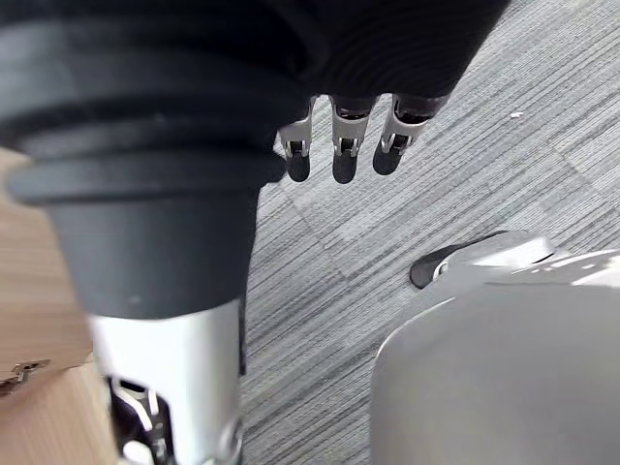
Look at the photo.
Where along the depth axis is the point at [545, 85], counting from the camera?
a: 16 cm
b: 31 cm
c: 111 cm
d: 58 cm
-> d
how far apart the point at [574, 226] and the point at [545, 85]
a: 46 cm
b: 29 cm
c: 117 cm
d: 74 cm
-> b
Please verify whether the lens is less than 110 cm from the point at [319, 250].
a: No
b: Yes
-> b
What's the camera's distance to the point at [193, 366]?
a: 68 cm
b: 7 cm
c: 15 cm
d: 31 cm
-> b
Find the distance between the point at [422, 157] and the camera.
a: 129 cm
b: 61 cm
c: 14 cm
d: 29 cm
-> b
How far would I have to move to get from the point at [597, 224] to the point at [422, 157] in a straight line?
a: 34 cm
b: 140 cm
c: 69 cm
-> a
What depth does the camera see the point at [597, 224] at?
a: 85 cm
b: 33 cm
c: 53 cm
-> c
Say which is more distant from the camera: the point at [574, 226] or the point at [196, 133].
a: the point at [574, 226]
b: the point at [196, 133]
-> a
